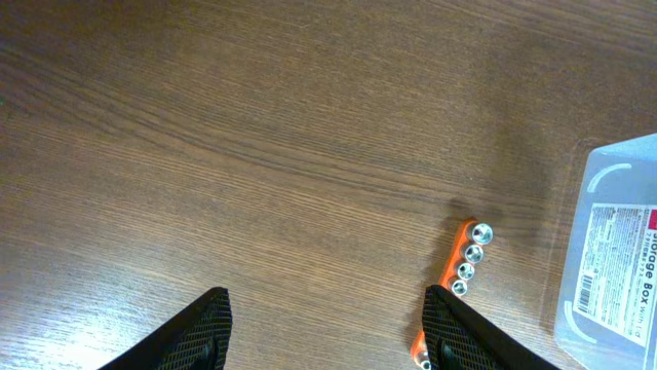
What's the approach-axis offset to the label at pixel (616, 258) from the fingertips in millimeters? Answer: ~89 mm
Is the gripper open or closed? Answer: Open
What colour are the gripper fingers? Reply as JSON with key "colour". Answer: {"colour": "black"}
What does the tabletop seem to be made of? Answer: Wood
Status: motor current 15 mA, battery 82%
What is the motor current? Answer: 15 mA
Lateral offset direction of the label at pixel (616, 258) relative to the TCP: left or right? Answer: right
